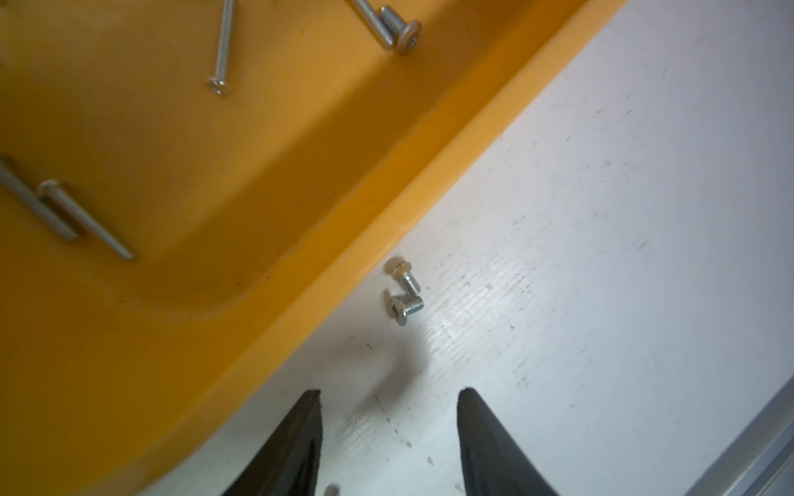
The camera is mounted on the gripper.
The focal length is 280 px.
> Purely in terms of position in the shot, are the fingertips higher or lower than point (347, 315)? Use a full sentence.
In the shot, the fingertips appear lower than point (347, 315).
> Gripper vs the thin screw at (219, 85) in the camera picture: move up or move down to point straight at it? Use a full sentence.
For pointing at the thin screw at (219, 85), the required shift in the wrist image is up.
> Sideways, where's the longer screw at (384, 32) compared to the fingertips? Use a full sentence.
The left/right displacement of the longer screw at (384, 32) relative to the tool tip is 0.3 centimetres to the left.
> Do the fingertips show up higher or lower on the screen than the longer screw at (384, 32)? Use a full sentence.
The fingertips are lower in the picture.
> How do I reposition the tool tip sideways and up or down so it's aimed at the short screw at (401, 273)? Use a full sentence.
To point right at the short screw at (401, 273), I need to shift 0.3 centimetres to the right and 2.8 centimetres up.
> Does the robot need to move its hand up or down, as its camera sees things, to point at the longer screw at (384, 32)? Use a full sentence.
For the fingers to point right at the longer screw at (384, 32), the wrist-cam view says move up.
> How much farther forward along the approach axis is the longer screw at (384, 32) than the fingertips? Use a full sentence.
The approach depth from the fingertips to the longer screw at (384, 32) is about 6.8 centimetres.
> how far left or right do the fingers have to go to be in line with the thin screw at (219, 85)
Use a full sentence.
The left/right displacement of the thin screw at (219, 85) relative to the tool tip is 6.2 centimetres to the left.
